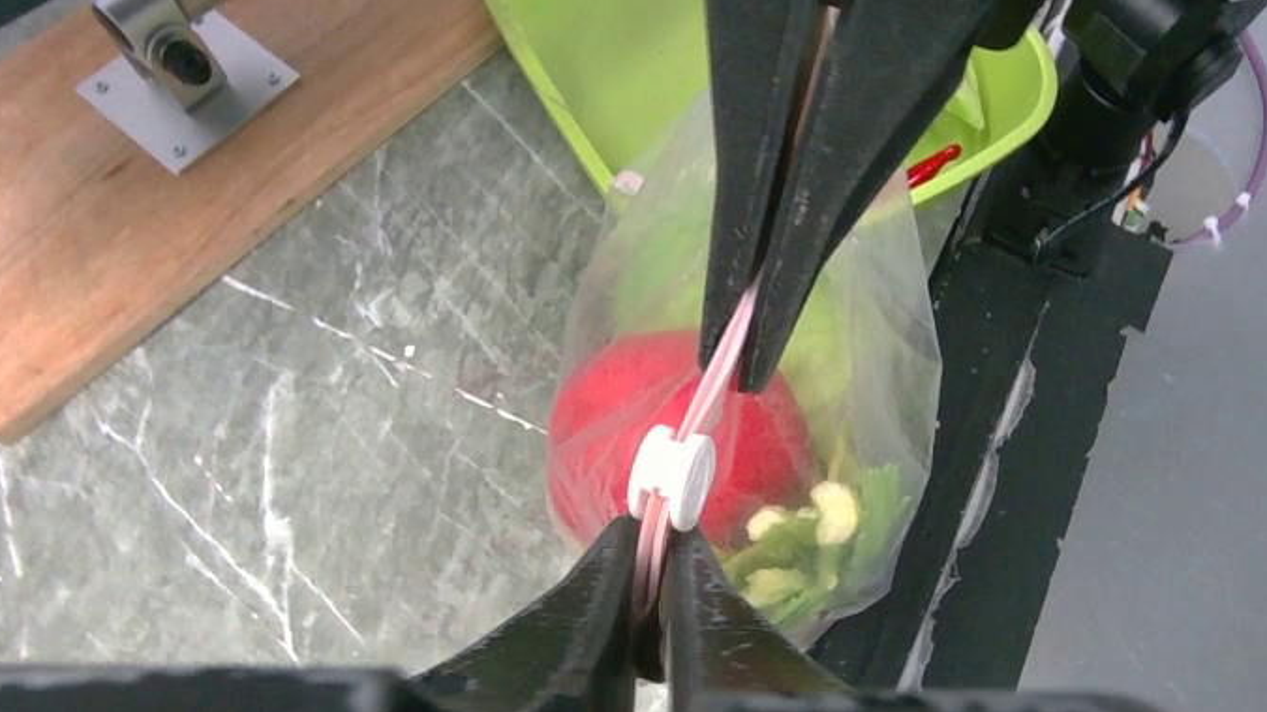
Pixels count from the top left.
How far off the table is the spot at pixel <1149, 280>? 0 millimetres
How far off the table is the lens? 429 millimetres
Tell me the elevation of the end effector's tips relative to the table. 283 millimetres
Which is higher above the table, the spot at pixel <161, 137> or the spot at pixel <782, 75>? The spot at pixel <782, 75>
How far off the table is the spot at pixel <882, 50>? 342 millimetres
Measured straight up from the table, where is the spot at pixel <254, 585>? 0 millimetres
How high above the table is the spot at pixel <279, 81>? 17 millimetres
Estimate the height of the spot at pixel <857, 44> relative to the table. 342 millimetres
